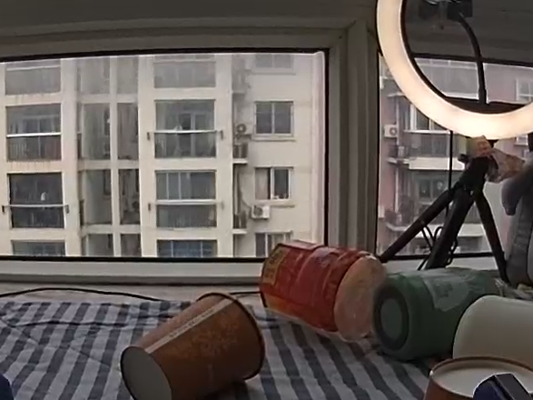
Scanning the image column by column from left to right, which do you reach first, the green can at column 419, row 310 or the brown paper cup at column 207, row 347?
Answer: the brown paper cup
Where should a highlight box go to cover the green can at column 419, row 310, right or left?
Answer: right
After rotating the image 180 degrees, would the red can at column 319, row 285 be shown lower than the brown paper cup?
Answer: yes
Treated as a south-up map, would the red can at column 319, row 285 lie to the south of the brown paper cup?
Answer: yes
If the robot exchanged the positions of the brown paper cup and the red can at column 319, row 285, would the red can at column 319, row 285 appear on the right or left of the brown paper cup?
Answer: left
